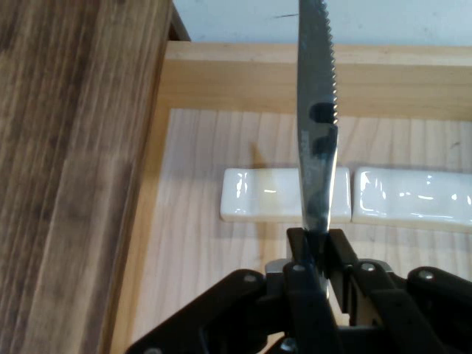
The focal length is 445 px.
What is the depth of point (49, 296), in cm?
27.6
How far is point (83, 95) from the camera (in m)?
0.313
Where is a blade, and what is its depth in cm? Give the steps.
Pixel: (316, 125)
Edges: (297, 118), (336, 118)
Size in the image = 336 - 297 = 39 px
Physical size: about 1.3 cm
Distance = focal length * physical size / size in the image = 445 * 1.3 / 39 = 14.8 cm
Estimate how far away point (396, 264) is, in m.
0.352
